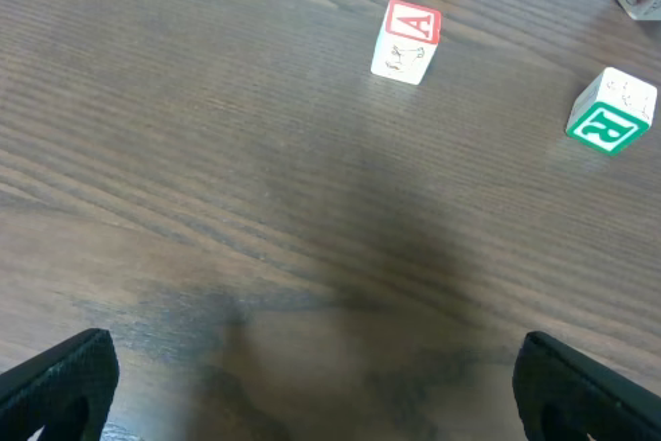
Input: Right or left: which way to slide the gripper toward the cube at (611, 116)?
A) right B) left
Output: A) right
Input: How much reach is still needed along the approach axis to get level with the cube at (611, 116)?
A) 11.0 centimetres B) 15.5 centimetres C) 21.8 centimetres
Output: B) 15.5 centimetres
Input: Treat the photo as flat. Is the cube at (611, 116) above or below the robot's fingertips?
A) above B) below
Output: A) above
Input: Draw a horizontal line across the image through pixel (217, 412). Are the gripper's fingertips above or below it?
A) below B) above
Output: B) above
